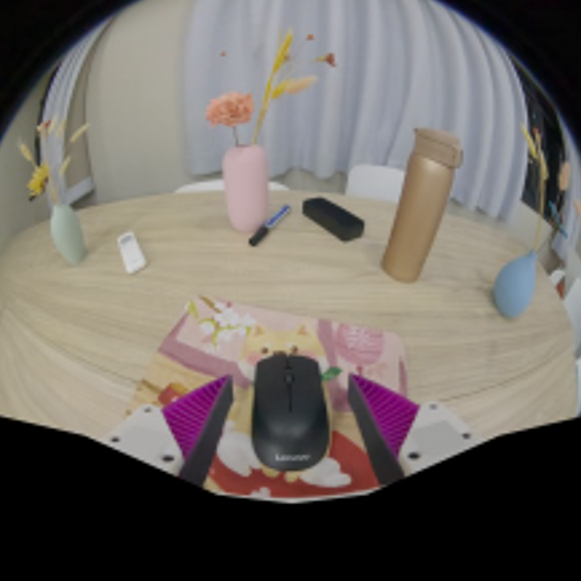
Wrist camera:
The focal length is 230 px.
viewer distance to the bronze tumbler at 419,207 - 238 millimeters
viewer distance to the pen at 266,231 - 370 millimeters
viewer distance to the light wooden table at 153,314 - 253 millimeters
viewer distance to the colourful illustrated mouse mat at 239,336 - 239 millimeters
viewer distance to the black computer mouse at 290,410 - 151 millimeters
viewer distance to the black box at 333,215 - 389 millimeters
